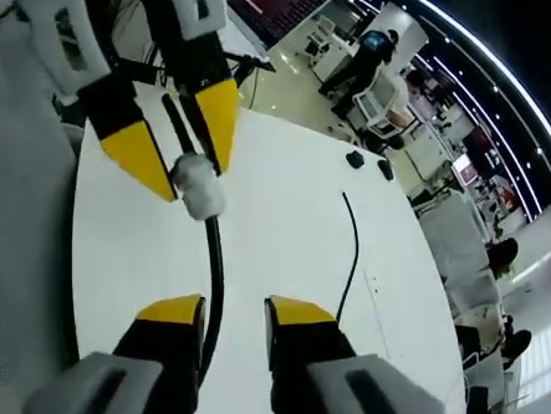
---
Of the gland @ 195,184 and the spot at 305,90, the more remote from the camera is the spot at 305,90.
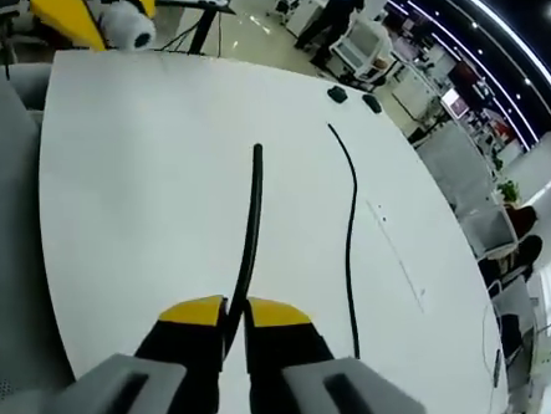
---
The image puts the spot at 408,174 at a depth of 30.3 inches.
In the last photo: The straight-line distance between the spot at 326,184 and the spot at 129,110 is 14.6 inches.
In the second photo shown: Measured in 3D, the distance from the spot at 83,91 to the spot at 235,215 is 12.5 inches.
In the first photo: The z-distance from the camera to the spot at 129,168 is 3.7 inches.
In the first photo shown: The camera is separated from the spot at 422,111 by 115.2 inches.
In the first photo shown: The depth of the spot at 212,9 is 3.2 inches.
